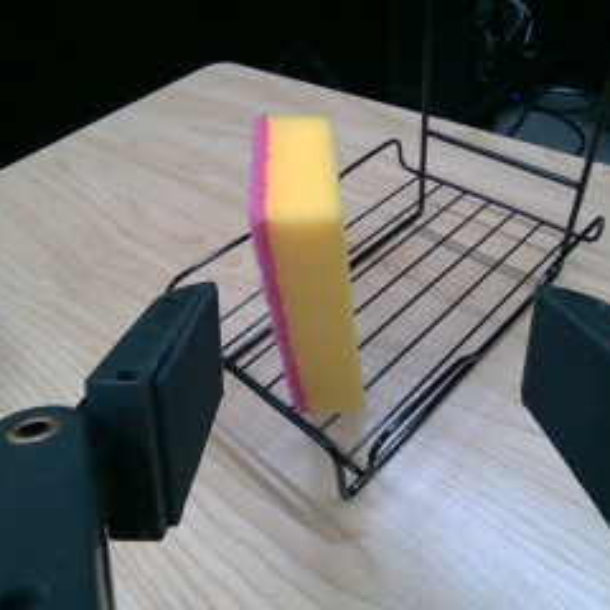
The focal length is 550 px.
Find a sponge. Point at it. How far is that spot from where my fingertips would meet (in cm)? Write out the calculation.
Where the fingertips would meet: at (373, 337), depth: about 11.2 cm
Sponge: at (296, 207), depth: about 17.0 cm
Forward = object depth - fingertip depth = 17.0 - 11.2 = 5.8 cm
Right of the fingertips: about -1.9 cm
Down from the fingertips: about -3.6 cm
Total distance = sqrt(forward^2 + right^2 + down^2) = sqrt(5.8^2 + (-1.9)^2 + (-3.6)^2) = 7.1 cm
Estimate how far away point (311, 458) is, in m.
0.270
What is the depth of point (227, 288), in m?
0.365
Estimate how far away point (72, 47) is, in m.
0.978
